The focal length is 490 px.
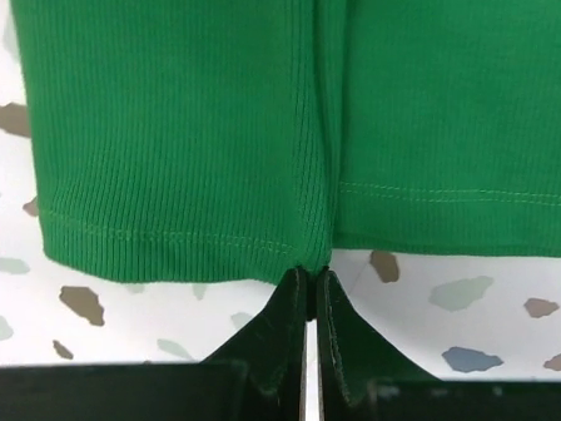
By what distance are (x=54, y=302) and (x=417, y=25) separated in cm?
15.9

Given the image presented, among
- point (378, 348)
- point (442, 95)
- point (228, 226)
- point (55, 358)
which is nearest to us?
point (378, 348)

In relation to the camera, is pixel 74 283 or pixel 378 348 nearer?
pixel 378 348

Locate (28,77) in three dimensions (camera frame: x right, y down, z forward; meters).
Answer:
(-0.071, -0.038, 0.144)

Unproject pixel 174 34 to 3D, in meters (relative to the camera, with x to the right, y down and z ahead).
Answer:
(-0.028, -0.047, 0.135)

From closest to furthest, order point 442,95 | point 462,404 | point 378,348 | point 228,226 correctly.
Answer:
point 462,404 → point 378,348 → point 442,95 → point 228,226

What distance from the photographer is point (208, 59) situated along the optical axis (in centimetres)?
13.6

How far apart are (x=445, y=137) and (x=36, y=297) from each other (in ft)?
0.515

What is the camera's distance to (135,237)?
0.154 metres

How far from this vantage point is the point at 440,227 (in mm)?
142

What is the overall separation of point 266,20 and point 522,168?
80mm

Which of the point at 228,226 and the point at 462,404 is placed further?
the point at 228,226

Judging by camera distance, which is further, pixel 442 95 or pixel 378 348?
pixel 442 95

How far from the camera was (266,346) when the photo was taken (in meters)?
0.088

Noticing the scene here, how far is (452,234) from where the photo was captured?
0.142m

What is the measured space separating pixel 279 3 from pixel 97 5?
4.9 centimetres

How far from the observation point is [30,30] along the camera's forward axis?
0.138 metres

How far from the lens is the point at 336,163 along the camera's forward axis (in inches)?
5.48

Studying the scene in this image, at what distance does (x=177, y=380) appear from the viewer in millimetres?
34

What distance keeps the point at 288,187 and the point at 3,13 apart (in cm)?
9.3

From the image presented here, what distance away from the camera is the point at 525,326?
0.153 meters

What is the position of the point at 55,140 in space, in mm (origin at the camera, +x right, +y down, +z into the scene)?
(-65, -20, 149)

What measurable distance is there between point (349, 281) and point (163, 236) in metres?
0.060
